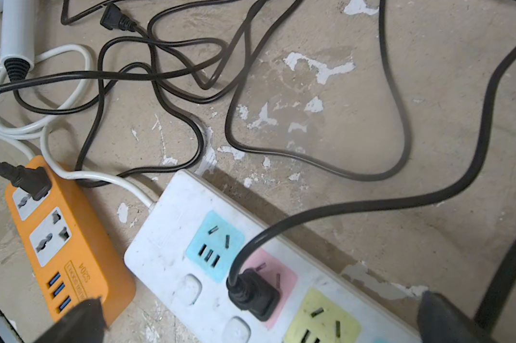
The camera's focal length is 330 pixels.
Input: After a 30cm push forward along its pointing axis, is the end effector still shy of the white power strip near (180, 204)? Answer yes or no.
Output: no
Input: After a 23cm push forward along its pointing axis, is the end effector still shy of the orange power strip near (89, 244)? Answer yes or no.
Output: no
Input: can u tell if the orange power strip near (89, 244) is left or right of gripper
Output: left
